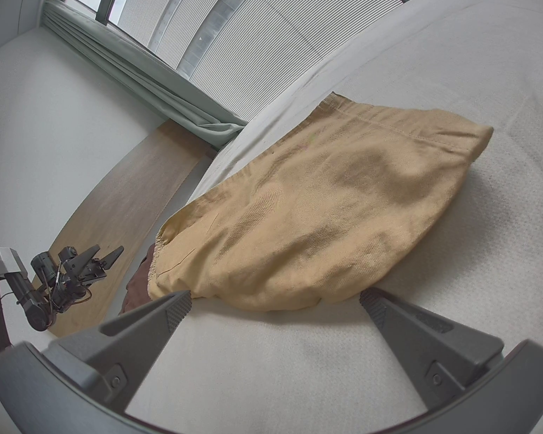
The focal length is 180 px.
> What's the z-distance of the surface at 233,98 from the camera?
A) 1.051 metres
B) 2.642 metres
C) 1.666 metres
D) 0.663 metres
A
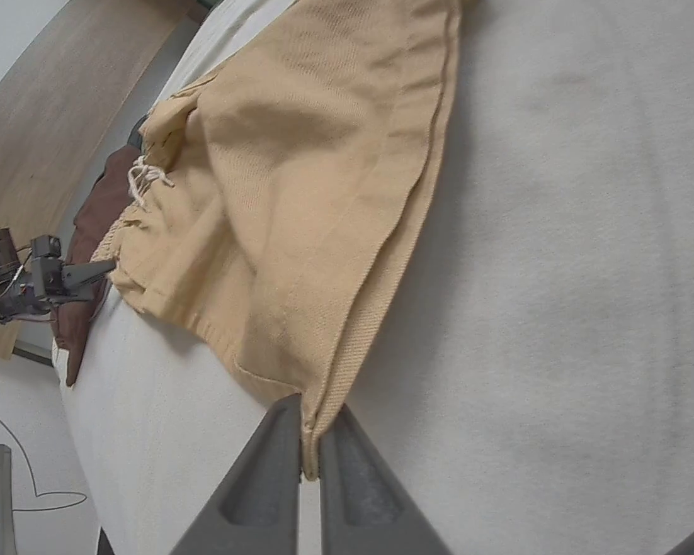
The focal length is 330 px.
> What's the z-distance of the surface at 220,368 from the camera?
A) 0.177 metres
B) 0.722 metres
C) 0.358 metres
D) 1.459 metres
A
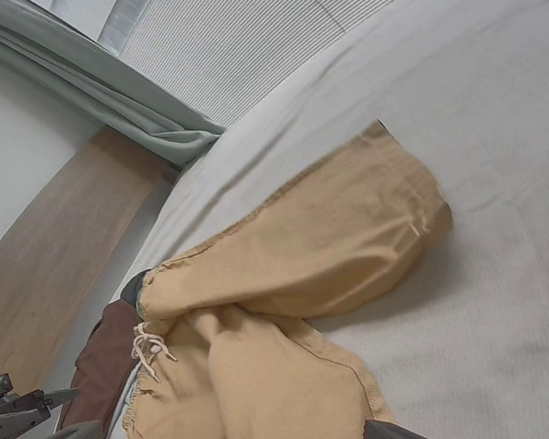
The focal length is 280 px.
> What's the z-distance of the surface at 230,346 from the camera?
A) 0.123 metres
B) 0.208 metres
B
